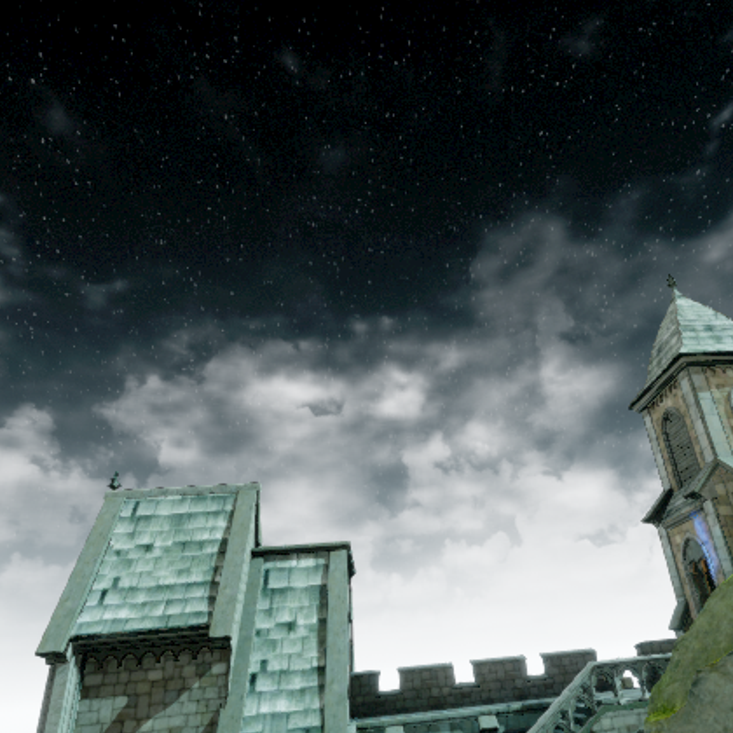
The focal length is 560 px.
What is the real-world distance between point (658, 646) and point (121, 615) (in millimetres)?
19271

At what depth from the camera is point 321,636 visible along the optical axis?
18.8 m

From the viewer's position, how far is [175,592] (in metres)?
18.9

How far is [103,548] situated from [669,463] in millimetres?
24265

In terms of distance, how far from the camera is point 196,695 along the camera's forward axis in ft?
56.6

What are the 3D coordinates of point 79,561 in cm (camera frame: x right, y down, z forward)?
(-945, 661, 1990)

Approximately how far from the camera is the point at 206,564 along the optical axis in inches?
776

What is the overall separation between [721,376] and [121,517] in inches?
1005

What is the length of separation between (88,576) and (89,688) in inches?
133

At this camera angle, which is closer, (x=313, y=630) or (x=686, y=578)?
(x=313, y=630)

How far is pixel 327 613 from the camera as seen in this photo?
63.1 ft

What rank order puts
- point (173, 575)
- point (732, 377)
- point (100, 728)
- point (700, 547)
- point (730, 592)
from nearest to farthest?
point (730, 592)
point (100, 728)
point (173, 575)
point (700, 547)
point (732, 377)

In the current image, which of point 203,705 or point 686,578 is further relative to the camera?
point 686,578

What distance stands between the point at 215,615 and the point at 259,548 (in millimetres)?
3582

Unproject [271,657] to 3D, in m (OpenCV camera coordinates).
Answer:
(-2.97, 9.49, 18.32)

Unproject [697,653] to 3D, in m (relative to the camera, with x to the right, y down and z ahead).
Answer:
(5.76, 5.02, 8.87)

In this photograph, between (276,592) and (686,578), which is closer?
(276,592)

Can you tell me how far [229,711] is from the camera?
16.9m

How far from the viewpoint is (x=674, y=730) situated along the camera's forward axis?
799 cm

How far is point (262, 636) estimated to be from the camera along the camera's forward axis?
18.9 meters

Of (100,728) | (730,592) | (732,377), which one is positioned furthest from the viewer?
(732,377)

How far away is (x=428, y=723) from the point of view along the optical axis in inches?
746

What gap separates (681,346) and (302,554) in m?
19.1
